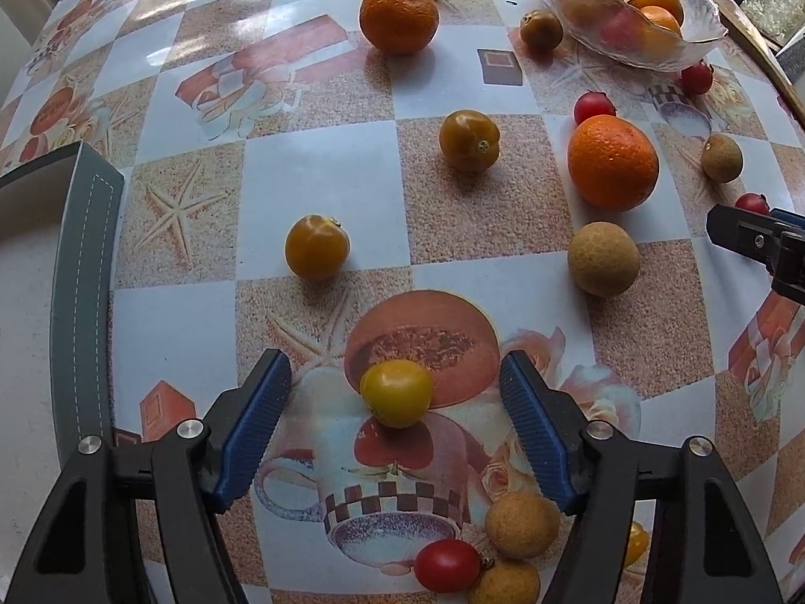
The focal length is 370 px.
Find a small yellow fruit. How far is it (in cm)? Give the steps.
Position in the image: (394, 388)
Edges: (360, 393), (432, 393)
Span in the image = 432 − 360 = 72 px
Physical span ≈ 2.2 cm
Depth = focal length × physical span ÷ span in the image = 370 × 2.2 ÷ 72 = 11.3 cm
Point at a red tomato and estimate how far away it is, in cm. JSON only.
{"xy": [447, 565], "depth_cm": 8.7}
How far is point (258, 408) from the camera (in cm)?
8.6
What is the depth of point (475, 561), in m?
0.088
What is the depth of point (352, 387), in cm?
12.0
